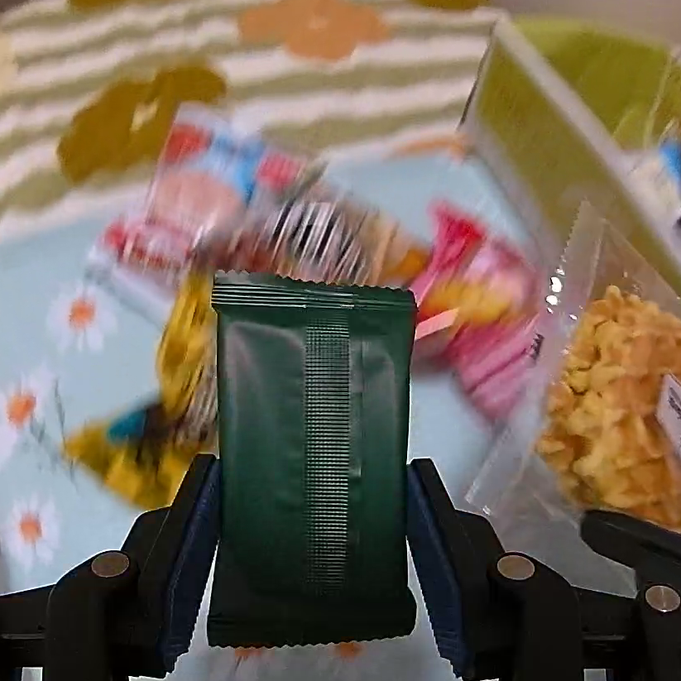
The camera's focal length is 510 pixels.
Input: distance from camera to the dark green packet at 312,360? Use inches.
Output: 4.8 inches
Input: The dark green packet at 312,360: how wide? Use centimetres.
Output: 4.4 centimetres
